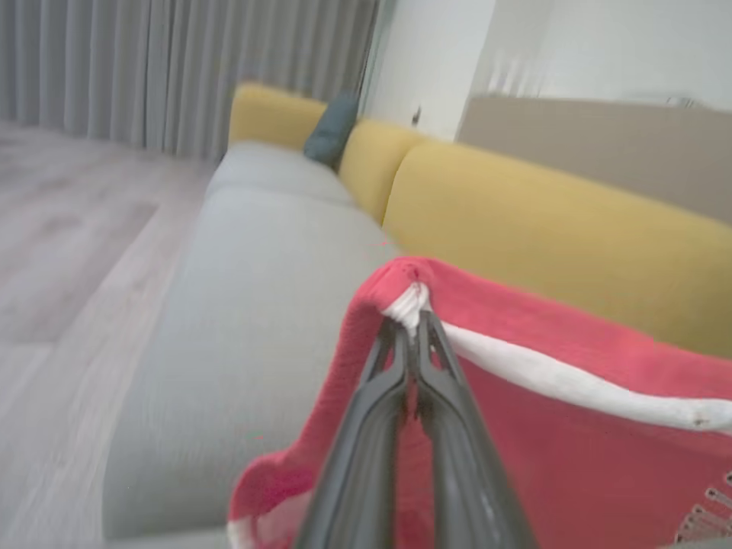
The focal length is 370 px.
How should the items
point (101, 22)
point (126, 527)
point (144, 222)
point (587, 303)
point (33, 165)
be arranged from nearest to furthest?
point (126, 527), point (587, 303), point (144, 222), point (33, 165), point (101, 22)

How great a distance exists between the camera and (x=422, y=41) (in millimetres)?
2159

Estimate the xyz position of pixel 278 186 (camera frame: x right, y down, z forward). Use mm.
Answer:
(-313, -320, 1414)

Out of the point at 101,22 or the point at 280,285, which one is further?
the point at 101,22

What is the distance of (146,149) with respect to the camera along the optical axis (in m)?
3.13

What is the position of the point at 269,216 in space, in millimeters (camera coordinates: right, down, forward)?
(-250, -151, 1022)

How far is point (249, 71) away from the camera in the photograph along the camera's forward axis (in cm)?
314.3

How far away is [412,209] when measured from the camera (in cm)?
121.8

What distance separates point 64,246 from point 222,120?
2.20 m

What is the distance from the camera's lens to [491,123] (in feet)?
4.65

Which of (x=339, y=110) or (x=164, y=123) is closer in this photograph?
(x=339, y=110)

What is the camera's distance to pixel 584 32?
4.377 feet

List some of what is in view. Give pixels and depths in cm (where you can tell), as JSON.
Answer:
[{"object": "yellow back cushion", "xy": [577, 244], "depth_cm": 59.0}, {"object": "red garment", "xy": [608, 466]}]

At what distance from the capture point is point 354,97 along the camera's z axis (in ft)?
6.99

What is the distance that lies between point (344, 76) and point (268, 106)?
3.959 ft

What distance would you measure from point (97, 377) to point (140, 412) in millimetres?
584

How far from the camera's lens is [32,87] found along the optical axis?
282.1 cm

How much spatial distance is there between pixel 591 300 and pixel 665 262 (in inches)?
4.48
